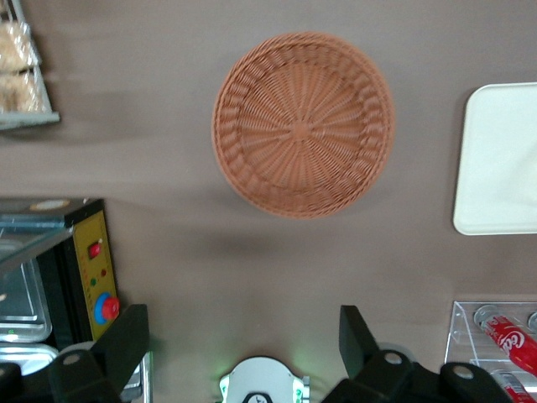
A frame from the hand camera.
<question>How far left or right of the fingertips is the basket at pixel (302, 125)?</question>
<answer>Probably 6.9 cm to the right.</answer>
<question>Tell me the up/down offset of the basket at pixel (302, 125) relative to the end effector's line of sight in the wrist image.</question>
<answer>12.3 cm up.</answer>
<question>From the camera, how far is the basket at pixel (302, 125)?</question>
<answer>56.3 cm.</answer>
